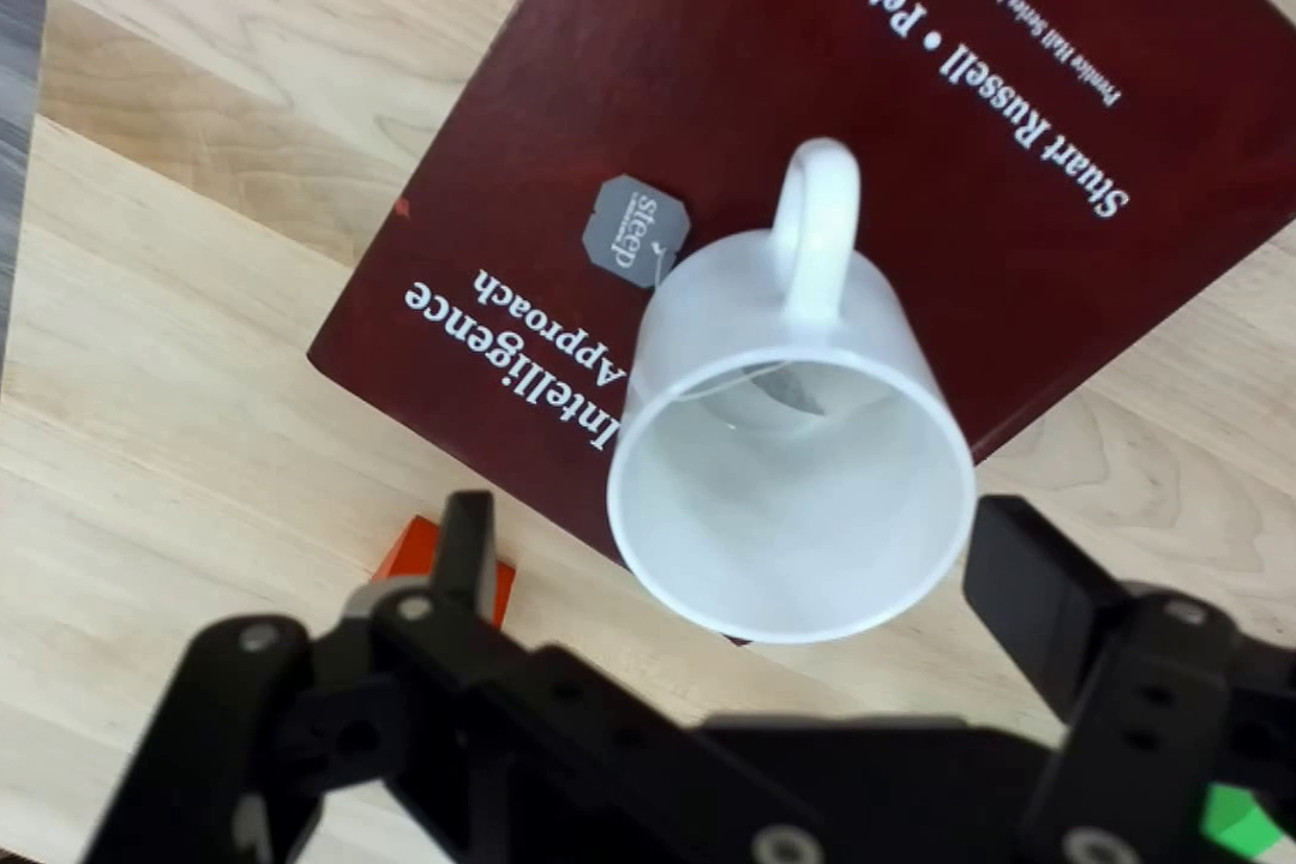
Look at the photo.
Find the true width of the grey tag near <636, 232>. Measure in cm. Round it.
3 cm.

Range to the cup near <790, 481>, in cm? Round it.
25 cm.

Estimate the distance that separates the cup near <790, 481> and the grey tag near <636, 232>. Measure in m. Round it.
0.08 m.

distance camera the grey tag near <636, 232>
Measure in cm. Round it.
26 cm.

